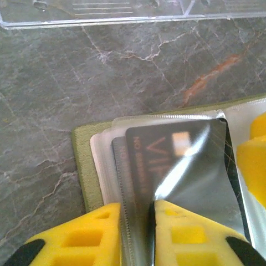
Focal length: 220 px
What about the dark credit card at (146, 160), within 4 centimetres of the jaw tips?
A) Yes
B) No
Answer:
A)
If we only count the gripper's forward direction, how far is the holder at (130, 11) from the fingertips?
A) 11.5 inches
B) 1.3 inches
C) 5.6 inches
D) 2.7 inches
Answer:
D)
